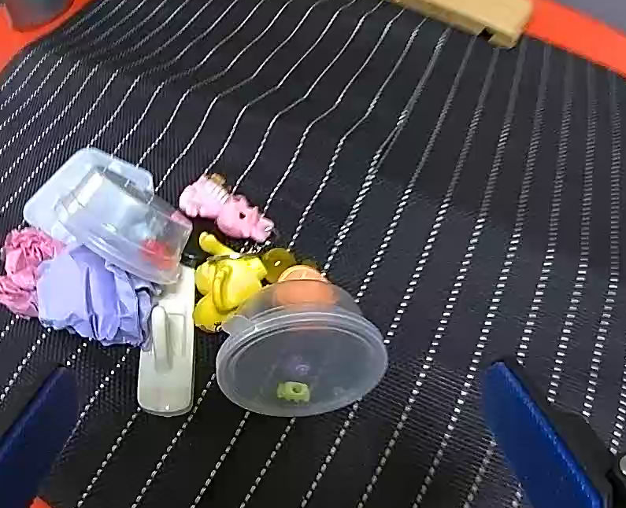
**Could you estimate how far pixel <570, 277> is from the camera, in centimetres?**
22.3

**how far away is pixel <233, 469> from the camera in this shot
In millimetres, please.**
176

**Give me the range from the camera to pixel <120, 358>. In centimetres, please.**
19.8

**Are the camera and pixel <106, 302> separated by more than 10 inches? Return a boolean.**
false

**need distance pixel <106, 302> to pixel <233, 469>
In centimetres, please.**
8.3

